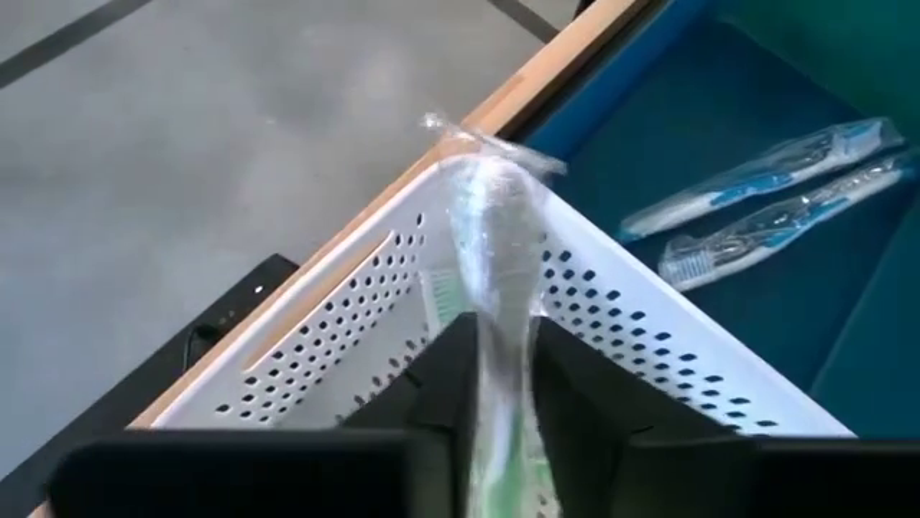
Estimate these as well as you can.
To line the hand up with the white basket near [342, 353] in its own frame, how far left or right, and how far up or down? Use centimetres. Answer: 6.0 centimetres to the left, 4.6 centimetres down
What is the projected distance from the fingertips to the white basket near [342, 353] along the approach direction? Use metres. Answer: 0.072 metres
